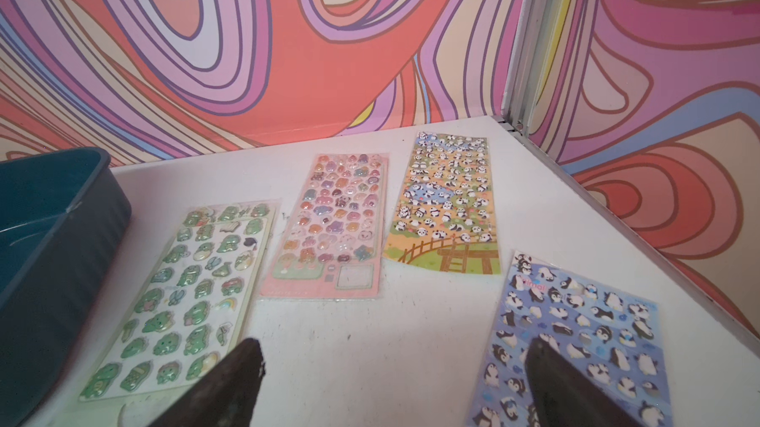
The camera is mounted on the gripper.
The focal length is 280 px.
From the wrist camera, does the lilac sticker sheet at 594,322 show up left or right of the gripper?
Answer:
right
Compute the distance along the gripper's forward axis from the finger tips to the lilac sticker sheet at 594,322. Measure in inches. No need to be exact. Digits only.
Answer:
3
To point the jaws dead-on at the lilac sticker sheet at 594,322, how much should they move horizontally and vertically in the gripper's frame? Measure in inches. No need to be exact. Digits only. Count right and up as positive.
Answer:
[5, -3]
